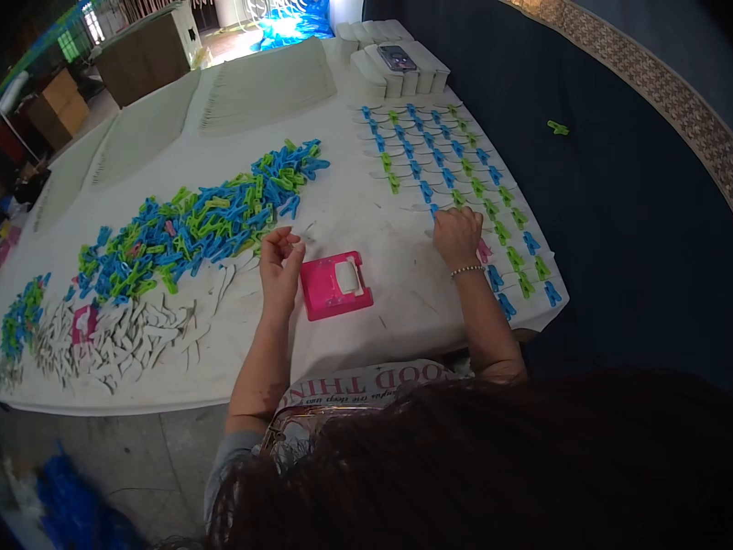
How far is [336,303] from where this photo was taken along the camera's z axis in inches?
17.93

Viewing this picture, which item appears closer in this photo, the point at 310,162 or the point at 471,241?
the point at 471,241

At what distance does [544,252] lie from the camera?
0.539 metres

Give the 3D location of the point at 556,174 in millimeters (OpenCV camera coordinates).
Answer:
(437, -236, 512)

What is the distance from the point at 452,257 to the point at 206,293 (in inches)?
17.91

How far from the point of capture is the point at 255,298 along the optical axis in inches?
18.95

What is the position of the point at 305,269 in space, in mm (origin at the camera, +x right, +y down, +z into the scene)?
(-103, -10, 470)

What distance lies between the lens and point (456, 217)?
1.490ft

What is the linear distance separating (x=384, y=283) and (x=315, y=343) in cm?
16.1

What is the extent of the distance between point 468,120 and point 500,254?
0.398 metres

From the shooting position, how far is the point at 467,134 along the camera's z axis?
64.1 cm

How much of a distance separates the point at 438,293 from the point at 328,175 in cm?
33.7

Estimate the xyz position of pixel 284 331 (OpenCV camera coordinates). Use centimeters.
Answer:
(-12.3, 8.5, 40.6)

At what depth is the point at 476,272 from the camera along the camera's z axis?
0.443m

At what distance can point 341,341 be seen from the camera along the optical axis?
0.464 metres

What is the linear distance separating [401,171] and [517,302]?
0.368 m

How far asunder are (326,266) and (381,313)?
125 mm

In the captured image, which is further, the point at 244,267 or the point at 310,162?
the point at 310,162

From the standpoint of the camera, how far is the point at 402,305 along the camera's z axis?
1.612 ft

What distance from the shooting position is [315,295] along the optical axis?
0.454m
